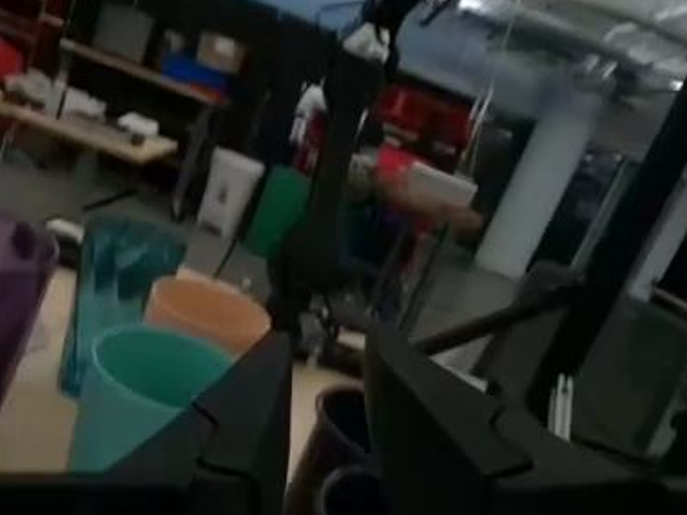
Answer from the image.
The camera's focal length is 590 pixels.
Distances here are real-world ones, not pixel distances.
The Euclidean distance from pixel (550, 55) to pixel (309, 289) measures 4.77 m.
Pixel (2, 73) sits 2.17 m from the camera.
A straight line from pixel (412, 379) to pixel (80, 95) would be 2.39 m long.
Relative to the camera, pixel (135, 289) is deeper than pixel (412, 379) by 0.40 m.
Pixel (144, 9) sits 3.53 m from the camera.
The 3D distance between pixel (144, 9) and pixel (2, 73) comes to 1.59 m.
